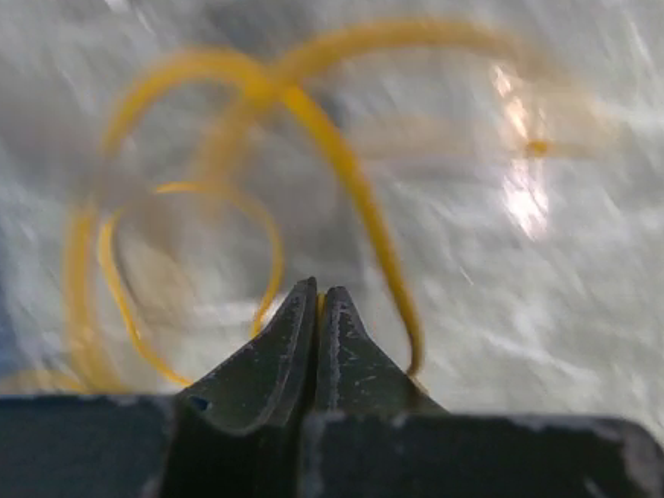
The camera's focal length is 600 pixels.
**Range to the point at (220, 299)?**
Seen from the camera, the point at (220, 299) lies at a depth of 16.3 centimeters.

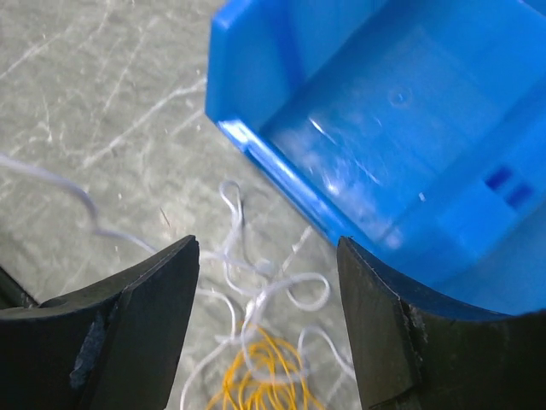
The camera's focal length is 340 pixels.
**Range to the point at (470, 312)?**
Seen from the camera, the point at (470, 312) lies at a depth of 6.9 centimeters.

